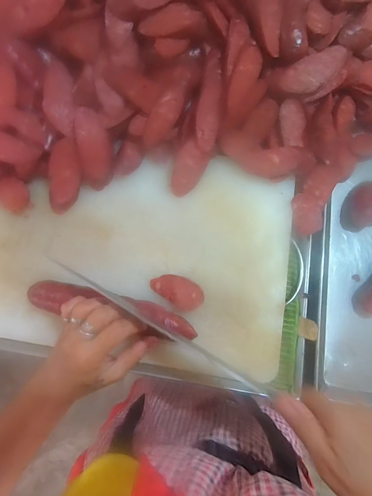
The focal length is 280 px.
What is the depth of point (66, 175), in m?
0.373
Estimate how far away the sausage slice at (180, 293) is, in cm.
35.6
